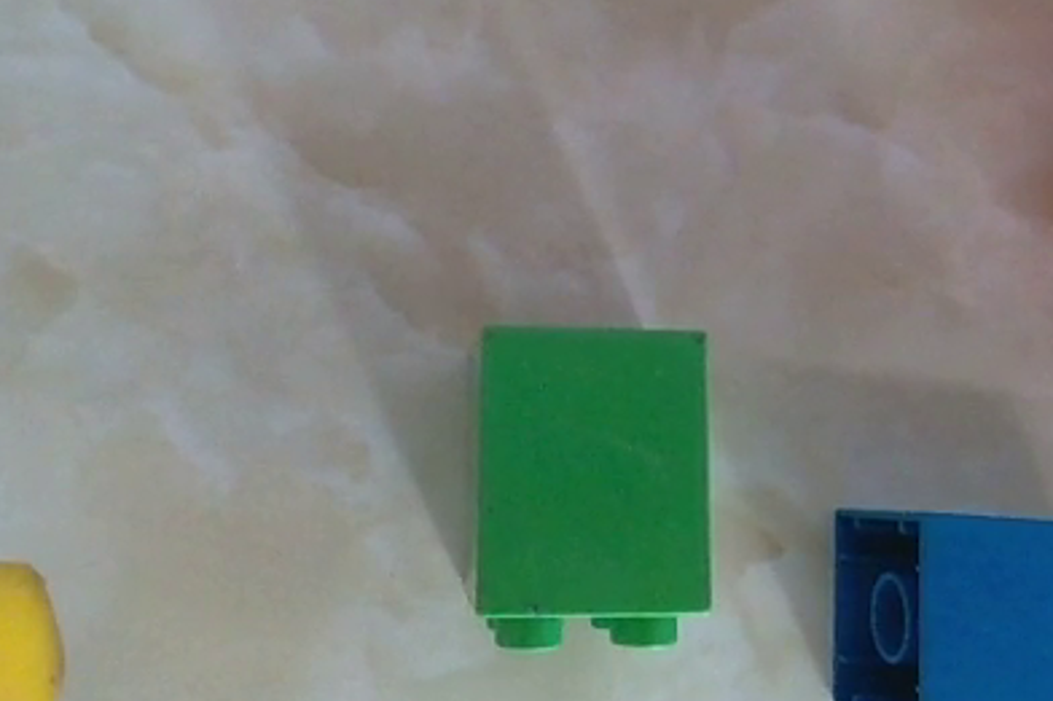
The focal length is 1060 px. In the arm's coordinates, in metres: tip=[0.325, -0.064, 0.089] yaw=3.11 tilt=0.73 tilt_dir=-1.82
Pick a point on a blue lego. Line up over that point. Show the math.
Blue lego: at (971, 619)
Spot straight below the gripper: (512, 588)
Offset right in the picture ~ 0.063 m
Offset up in the picture ~ -0.004 m
Picture right, in the arm's axes = (cos(yaw), sin(yaw)) = (cos(3.11), sin(3.11)) = (-1.000, 0.032)
Picture up, in the arm's axes = (-sin(yaw), cos(yaw)) = (-0.032, -1.000)
Move = offset right * picture right + offset up * picture up = 0.063 * (-1.000, 0.032) + (-0.004) * (-0.032, -1.000) = (-0.063, 0.006) m
Goal = tip + move = (0.325, -0.064) + (-0.063, 0.006) = (0.262, -0.058) m
Distance to move = sqrt((-0.063)**2 + 0.006**2) = 0.063 m
Lined up to begin with (within 0.02 m)? 0.063 >= 0.02, so no
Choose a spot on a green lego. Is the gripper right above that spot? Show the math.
Green lego: at (594, 417)
Spot straight below the gripper: (512, 588)
Offset right in the picture ~ 0.010 m
Offset up in the picture ~ 0.022 m
Picture right, in the arm's axes = (cos(yaw), sin(yaw)) = (cos(3.11), sin(3.11)) = (-1.000, 0.032)
Picture up, in the arm's axes = (-sin(yaw), cos(yaw)) = (-0.032, -1.000)
Move = offset right * picture right + offset up * picture up = 0.010 * (-1.000, 0.032) + 0.022 * (-0.032, -1.000) = (-0.011, -0.022) m
Goal = tip + move = (0.325, -0.064) + (-0.011, -0.022) = (0.314, -0.086) m
Distance to move = sqrt((-0.011)**2 + (-0.022)**2) = 0.025 m
Lined up (within 0.02 m)? 0.025 >= 0.02, so no
